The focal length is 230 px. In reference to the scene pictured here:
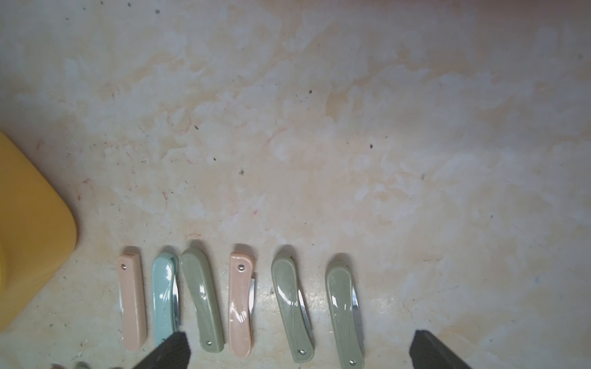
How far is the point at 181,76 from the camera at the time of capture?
19.5cm

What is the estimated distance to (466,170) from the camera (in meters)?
0.169

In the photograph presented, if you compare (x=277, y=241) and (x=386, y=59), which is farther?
(x=277, y=241)

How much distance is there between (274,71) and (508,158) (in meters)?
0.183

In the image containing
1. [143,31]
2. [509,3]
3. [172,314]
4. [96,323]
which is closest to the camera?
[509,3]

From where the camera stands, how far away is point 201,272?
0.205m

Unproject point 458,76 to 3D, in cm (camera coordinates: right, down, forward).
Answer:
(11.4, -7.0, 16.3)

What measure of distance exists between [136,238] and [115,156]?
0.072m

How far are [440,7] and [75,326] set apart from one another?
43.3 centimetres

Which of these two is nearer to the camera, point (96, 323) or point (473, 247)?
point (473, 247)

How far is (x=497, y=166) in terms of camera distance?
165mm

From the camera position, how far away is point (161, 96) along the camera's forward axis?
0.654 feet

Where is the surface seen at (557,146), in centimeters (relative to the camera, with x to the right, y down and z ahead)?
(18.4, -2.5, 15.8)

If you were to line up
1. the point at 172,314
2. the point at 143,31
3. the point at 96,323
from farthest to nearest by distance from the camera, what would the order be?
the point at 96,323 > the point at 172,314 > the point at 143,31

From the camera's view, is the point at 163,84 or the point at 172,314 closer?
the point at 163,84

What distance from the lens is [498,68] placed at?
159 millimetres

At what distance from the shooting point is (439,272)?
0.592 ft

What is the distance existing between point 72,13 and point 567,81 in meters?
0.368

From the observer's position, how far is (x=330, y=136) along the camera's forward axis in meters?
0.182

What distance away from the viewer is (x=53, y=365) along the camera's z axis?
0.262 m

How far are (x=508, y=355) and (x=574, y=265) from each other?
86 millimetres

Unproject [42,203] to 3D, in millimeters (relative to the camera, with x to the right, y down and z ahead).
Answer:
(-216, 16, 203)

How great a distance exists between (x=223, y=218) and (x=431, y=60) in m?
0.197
